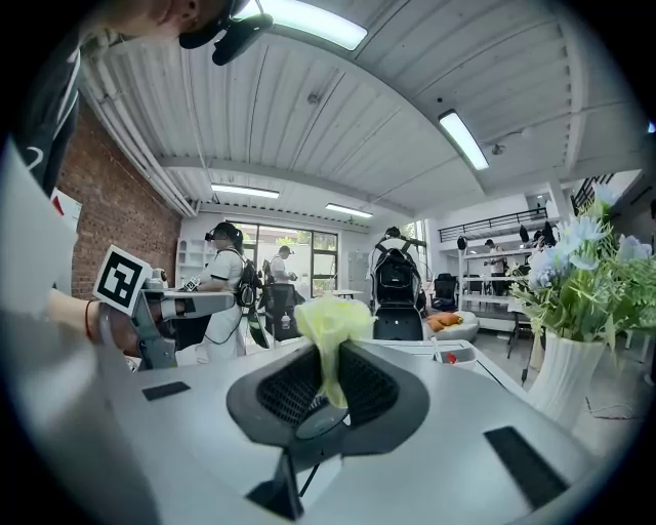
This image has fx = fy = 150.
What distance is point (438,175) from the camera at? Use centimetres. That's 227.3 centimetres.
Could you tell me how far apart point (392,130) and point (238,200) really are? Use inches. Estimated: 141.1 inches.
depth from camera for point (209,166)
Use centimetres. Roughly 181.5 centimetres.
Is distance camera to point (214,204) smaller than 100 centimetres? No.
